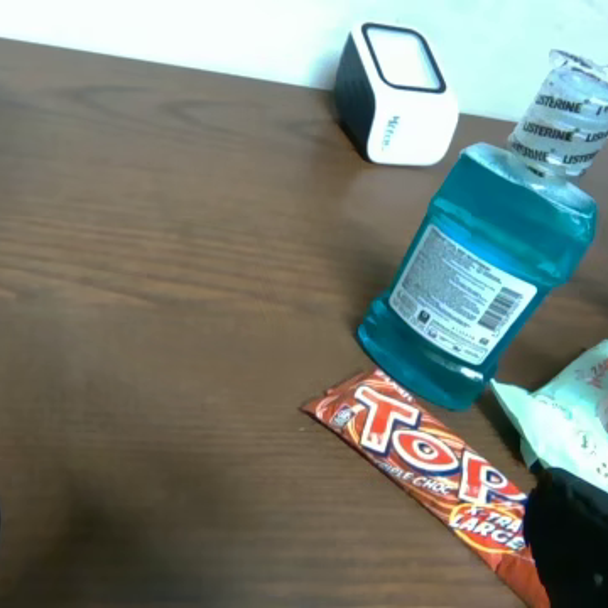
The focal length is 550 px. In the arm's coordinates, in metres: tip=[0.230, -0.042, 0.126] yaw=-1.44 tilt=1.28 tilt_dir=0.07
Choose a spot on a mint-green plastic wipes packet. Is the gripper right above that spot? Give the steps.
Mint-green plastic wipes packet: at (605, 428)
Where the gripper would land: below the picture
Offset right in the picture ≈ 0.215 m
Offset up in the picture ≈ 0.122 m
Picture right, in the arm's axes = (cos(yaw), sin(yaw)) = (cos(-1.44), sin(-1.44)) = (0.130, -0.991)
Picture up, in the arm's axes = (-sin(yaw), cos(yaw)) = (0.991, 0.130)
Move = offset right × picture right + offset up × picture up = 0.215 × (0.130, -0.991) + 0.122 × (0.991, 0.130) = (0.149, -0.197) m
Goal = tip + move = (0.230, -0.042) + (0.149, -0.197) = (0.379, -0.239) m
Length of the move = √(0.149² + (-0.197)²) = 0.247 m
Lined up (within 0.02 m)? 0.247 ≥ 0.02, so no
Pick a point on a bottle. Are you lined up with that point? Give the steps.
Bottle: at (509, 228)
Where the gripper would land: below the picture
Offset right in the picture ≈ 0.117 m
Offset up in the picture ≈ 0.151 m
Picture right, in the arm's axes = (cos(yaw), sin(yaw)) = (cos(-1.44), sin(-1.44)) = (0.130, -0.991)
Picture up, in the arm's axes = (-sin(yaw), cos(yaw)) = (0.991, 0.130)
Move = offset right × picture right + offset up × picture up = 0.117 × (0.130, -0.991) + 0.151 × (0.991, 0.130) = (0.165, -0.096) m
Goal = tip + move = (0.230, -0.042) + (0.165, -0.096) = (0.395, -0.138) m
Length of the move = √(0.165² + (-0.096)²) = 0.191 m
Lined up (within 0.02 m)? 0.191 ≥ 0.02, so no
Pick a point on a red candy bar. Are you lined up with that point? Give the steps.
Red candy bar: at (365, 411)
Where the gripper would land: below the picture
Offset right in the picture ≈ 0.082 m
Offset up in the picture ≈ 0.117 m
Picture right, in the arm's axes = (cos(yaw), sin(yaw)) = (cos(-1.44), sin(-1.44)) = (0.130, -0.991)
Picture up, in the arm's axes = (-sin(yaw), cos(yaw)) = (0.991, 0.130)
Move = offset right × picture right + offset up × picture up = 0.082 × (0.130, -0.991) + 0.117 × (0.991, 0.130) = (0.127, -0.066) m
Goal = tip + move = (0.230, -0.042) + (0.127, -0.066) = (0.357, -0.108) m
Length of the move = √(0.127² + (-0.066)²) = 0.143 m
Lined up (within 0.02 m)? 0.143 ≥ 0.02, so no
